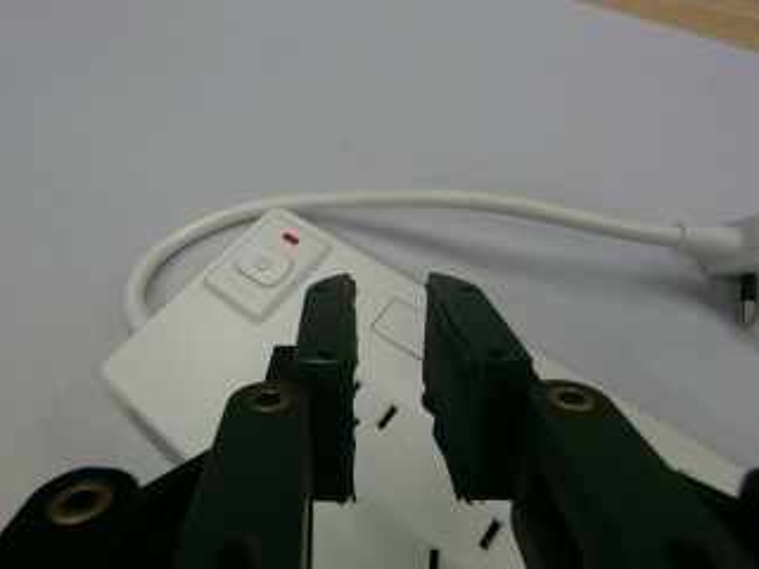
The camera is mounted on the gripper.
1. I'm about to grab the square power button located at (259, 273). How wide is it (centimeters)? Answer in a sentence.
The span of the square power button located at (259, 273) from edge to edge is 3.7 cm.
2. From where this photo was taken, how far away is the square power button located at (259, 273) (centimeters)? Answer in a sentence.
The square power button located at (259, 273) sits 17.4 cm from the camera.
